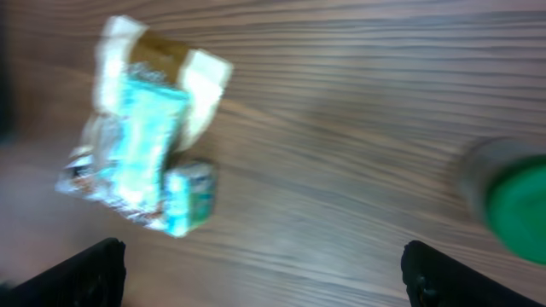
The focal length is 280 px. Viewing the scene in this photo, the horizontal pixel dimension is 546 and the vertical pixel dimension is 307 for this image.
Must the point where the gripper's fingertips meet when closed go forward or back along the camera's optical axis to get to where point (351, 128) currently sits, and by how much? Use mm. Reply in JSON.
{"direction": "forward", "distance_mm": 172}

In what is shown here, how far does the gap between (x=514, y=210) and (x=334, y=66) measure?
17.2 cm

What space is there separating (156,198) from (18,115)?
301 millimetres

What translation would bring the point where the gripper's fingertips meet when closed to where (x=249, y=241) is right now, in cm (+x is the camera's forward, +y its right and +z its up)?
(24.1, -2.5, -7.4)

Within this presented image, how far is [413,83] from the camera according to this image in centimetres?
24.2

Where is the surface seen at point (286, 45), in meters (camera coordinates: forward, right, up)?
(0.269, 0.015, 0.104)

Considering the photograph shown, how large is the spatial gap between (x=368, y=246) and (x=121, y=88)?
31.5cm

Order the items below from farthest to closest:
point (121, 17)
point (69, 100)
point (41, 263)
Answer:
point (41, 263), point (69, 100), point (121, 17)

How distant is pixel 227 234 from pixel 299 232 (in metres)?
0.09

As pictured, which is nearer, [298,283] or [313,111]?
[313,111]

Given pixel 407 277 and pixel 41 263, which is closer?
pixel 407 277

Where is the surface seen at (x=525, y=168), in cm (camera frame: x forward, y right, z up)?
(16.8, 15.6, -1.0)

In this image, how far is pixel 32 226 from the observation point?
47.4 cm

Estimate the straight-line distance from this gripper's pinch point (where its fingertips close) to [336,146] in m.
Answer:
0.20

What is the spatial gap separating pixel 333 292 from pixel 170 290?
0.24m

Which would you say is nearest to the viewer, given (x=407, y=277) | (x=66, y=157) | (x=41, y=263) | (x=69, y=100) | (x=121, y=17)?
(x=407, y=277)

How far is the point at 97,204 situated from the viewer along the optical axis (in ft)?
1.34

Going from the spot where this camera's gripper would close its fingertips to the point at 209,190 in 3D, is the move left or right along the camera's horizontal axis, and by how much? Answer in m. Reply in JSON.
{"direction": "left", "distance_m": 0.071}

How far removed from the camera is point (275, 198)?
1.021 feet

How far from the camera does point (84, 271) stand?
0.245 feet

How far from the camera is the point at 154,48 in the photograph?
302 mm

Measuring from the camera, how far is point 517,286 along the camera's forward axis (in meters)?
0.25

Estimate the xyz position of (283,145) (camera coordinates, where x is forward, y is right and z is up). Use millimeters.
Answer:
(293, 14, 7)

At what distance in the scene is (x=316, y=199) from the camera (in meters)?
0.30

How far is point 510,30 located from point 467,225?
16.8 centimetres

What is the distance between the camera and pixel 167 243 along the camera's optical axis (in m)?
0.38
